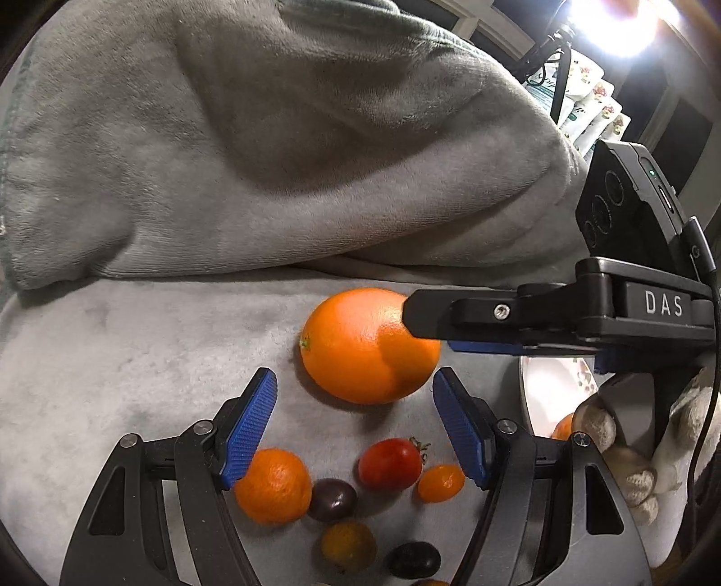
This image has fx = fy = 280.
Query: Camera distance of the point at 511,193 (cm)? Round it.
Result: Looks like 18 cm.
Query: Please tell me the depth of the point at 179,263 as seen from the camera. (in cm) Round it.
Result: 14 cm from the camera.
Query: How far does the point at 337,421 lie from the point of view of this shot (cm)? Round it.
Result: Maybe 15 cm.
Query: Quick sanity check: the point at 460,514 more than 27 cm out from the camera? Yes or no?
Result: no
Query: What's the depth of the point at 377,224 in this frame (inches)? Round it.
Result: 7 in, roughly.
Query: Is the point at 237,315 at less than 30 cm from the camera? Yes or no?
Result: yes
